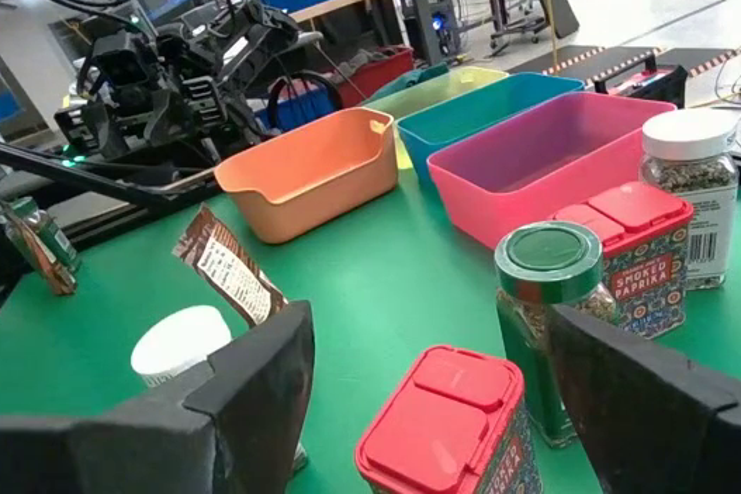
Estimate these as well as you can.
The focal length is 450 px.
How should the gripper move laterally to back off from the green-capped spice jar seen at (547, 255): to the right or to the left? Left
Would getting the pink bin seen at (535, 162) to the green-capped spice jar seen at (547, 255) involve moving it closer to the camera or farther from the camera? Closer
Please indicate whether the robot's gripper is to the left or right of the pink bin seen at (535, 162) in the image. Left
Say whether the pink bin seen at (535, 162) appears up or down from the green-capped spice jar seen at (547, 255) in the image. Up
